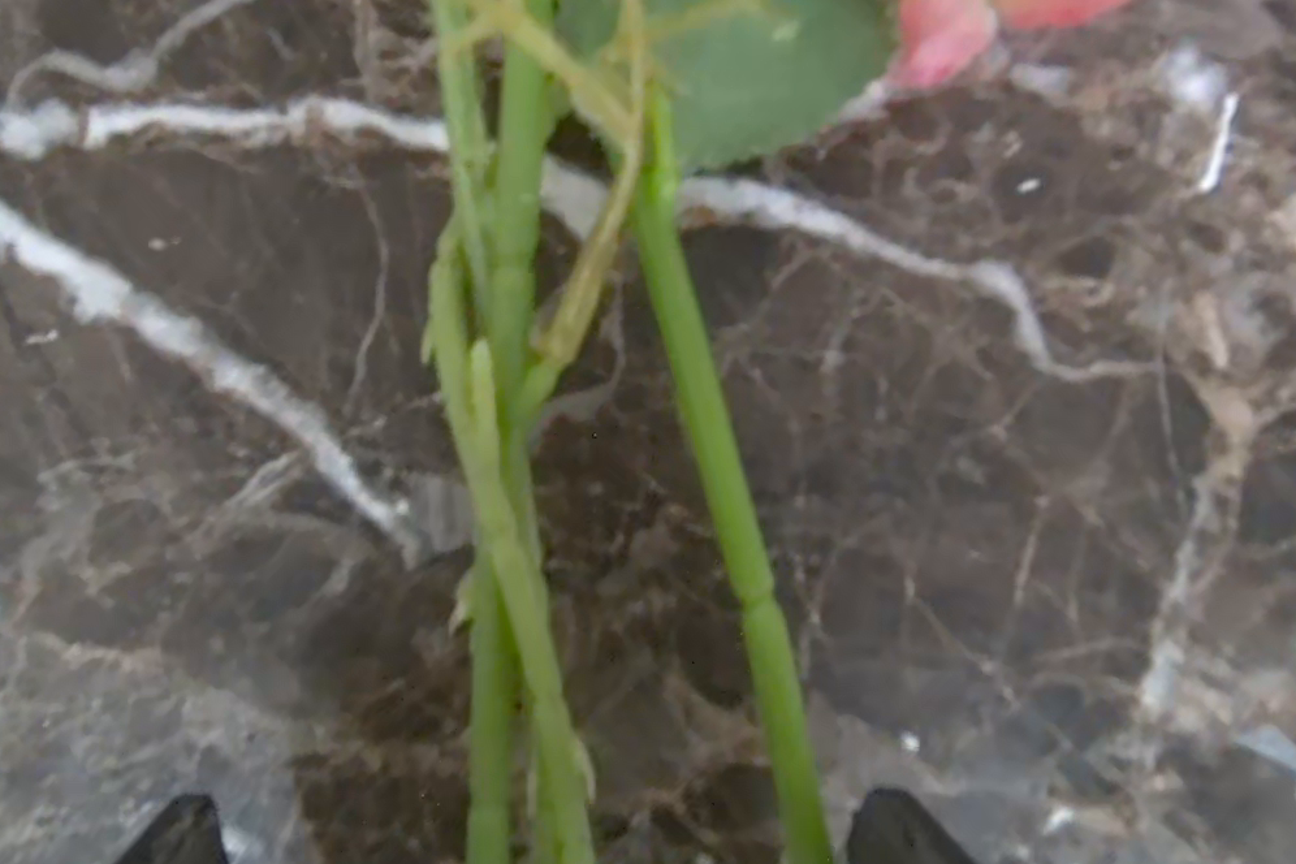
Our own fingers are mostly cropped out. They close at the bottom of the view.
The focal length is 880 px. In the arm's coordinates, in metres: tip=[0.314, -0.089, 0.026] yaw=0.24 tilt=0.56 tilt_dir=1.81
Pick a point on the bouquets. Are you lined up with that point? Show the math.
Bouquets: pixel (519, 249)
Going straight down, the gripper lands at: (535, 819)
Error right in the picture ≈ -0.001 m
Error up in the picture ≈ 0.062 m
Picture right, in the arm's axes = (cos(yaw), sin(yaw)) = (cos(0.24), sin(0.24)) = (0.971, 0.238)
Picture up, in the arm's axes = (-sin(yaw), cos(yaw)) = (-0.238, 0.971)
Move = error right · picture right + error up · picture up = -0.001 · (0.971, 0.238) + 0.062 · (-0.238, 0.971) = (-0.016, 0.060) m
Target = tip + move = (0.314, -0.089) + (-0.016, 0.060) = (0.298, -0.029) m
Length of the move = √((-0.016)² + 0.060²) = 0.062 m
Lined up (within 0.02 m)? 0.062 ≥ 0.02, so no
